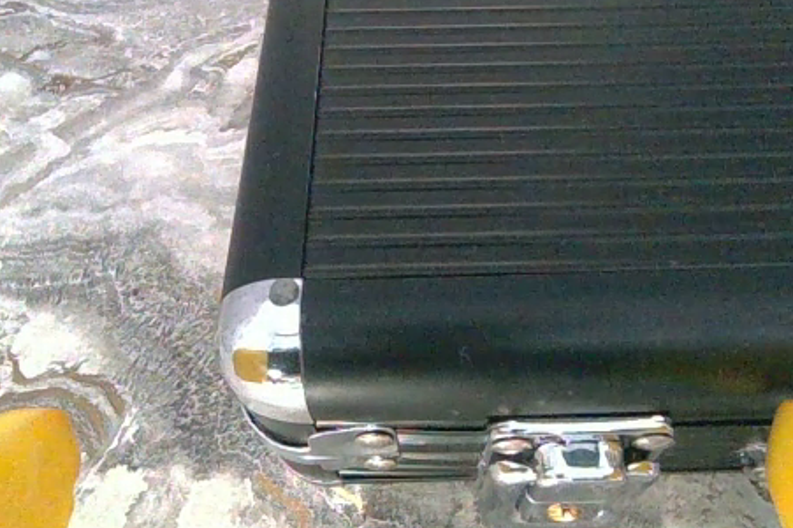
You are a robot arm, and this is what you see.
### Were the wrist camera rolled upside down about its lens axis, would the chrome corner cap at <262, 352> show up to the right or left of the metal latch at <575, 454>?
right

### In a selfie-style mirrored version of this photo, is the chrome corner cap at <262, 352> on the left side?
no

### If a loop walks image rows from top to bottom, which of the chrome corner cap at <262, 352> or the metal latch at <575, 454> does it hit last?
the metal latch

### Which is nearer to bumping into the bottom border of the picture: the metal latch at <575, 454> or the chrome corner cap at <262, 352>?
the metal latch

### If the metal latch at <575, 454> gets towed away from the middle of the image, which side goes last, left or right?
left

